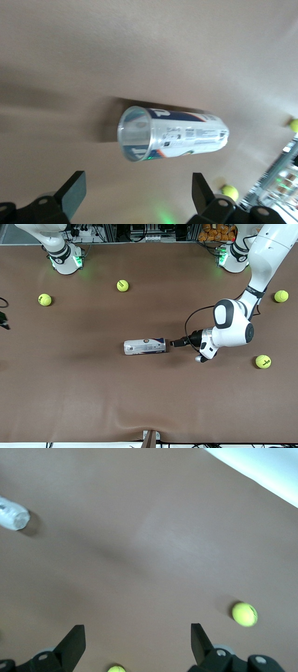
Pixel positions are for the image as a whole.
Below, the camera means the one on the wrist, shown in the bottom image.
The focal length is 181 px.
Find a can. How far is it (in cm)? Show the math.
Location: (14, 515)
Endpoints: (5, 528), (17, 502)
Size in pixels = √((17 − 5)² + (528 − 502)²) = 29 px
Physical size ≈ 8.6 cm
Distance from the camera = focal length × physical size / size in pixels = 181 × 8.6 / 29 = 53.7 cm
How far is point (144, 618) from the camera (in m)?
0.584
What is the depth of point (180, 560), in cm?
56.5
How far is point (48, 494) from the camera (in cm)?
55.2
